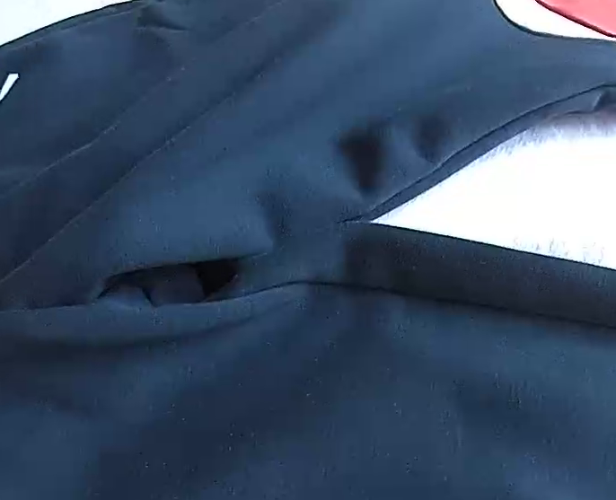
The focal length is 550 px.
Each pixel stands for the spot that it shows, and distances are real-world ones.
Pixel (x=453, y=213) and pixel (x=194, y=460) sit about 0.112 m from each other.
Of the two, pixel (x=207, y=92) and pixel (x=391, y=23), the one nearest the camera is pixel (x=207, y=92).
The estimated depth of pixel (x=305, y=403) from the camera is 0.142 m.
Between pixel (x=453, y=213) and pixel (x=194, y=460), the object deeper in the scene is pixel (x=453, y=213).
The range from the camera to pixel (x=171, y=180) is 0.149 m.
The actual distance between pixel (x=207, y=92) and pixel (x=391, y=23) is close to 0.080 m.
